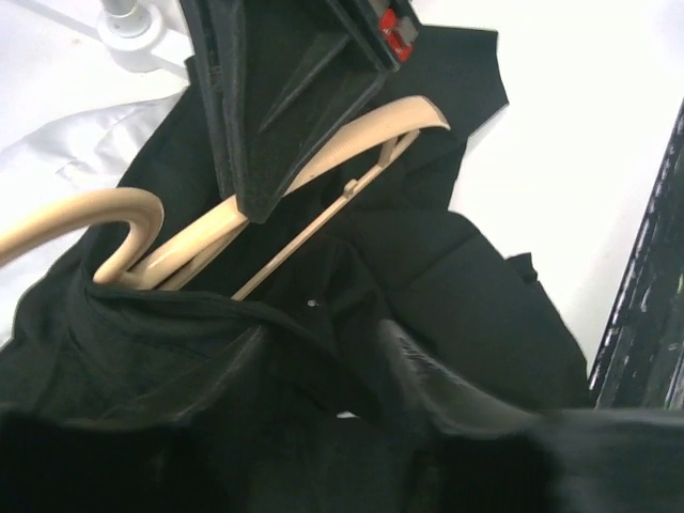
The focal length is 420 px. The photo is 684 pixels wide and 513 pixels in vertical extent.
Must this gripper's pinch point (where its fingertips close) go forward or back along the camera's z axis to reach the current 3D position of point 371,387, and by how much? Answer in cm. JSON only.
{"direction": "forward", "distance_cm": 8.7}

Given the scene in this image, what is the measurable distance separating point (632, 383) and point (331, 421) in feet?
0.846

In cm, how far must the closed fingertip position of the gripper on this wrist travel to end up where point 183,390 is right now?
6.7

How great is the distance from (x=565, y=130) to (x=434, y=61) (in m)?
0.136

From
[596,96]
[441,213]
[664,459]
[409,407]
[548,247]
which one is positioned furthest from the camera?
[596,96]

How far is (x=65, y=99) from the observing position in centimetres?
36.6

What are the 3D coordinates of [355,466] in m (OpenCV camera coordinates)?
(0.005, 0.116, 0.233)

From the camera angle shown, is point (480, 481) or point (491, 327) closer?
point (480, 481)

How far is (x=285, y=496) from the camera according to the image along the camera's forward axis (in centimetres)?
22.9

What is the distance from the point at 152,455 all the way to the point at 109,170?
271mm

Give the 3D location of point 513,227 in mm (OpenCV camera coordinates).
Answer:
(143, -28, 356)

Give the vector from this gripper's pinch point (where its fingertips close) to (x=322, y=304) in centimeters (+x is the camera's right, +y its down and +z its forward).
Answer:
(-0.6, 0.1, 9.3)

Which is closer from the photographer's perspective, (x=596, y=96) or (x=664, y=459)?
(x=664, y=459)

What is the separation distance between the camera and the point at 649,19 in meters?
0.407

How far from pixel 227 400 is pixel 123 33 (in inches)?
14.93

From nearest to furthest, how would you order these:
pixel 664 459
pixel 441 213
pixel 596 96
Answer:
pixel 664 459 < pixel 441 213 < pixel 596 96

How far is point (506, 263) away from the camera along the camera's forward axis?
266mm

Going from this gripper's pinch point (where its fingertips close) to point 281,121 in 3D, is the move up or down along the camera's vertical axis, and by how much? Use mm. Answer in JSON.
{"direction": "up", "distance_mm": 79}

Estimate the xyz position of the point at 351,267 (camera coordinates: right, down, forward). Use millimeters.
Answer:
(2, 5, 259)

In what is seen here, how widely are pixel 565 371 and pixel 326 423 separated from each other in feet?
0.483

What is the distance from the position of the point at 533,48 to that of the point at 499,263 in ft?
0.835

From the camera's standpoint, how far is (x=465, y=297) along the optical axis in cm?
26.0

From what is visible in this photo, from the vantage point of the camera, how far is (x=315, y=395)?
22.9 centimetres

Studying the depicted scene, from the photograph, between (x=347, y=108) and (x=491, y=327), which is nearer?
(x=347, y=108)

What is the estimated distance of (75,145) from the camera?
27.6 centimetres

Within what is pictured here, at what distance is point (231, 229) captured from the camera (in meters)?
0.173

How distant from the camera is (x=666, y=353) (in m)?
0.338
